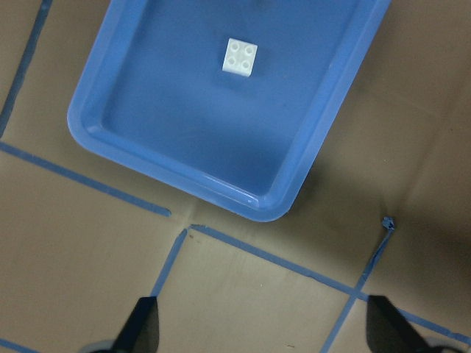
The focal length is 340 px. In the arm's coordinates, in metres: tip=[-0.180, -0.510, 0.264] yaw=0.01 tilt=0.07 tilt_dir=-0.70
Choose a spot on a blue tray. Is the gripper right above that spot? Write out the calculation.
Blue tray: pixel (234, 140)
Where the gripper would land: (236, 193)
Error right in the image ≈ 0.000 m
Error up in the image ≈ 0.063 m
Image right, in the arm's axes = (cos(yaw), sin(yaw)) = (cos(0.01), sin(0.01)) = (1.000, 0.010)
Image up, in the arm's axes = (-sin(yaw), cos(yaw)) = (-0.010, 1.000)
Move = error right * image right + error up * image up = 0.000 * (1.000, 0.010) + 0.063 * (-0.010, 1.000) = (-0.001, 0.063) m
Goal = tip + move = (-0.180, -0.510) + (-0.001, 0.063) = (-0.181, -0.447) m
Distance to move = sqrt((-0.001)^2 + 0.063^2) = 0.063 m
Lined up (within 0.02 m)? 0.063 >= 0.02, so no
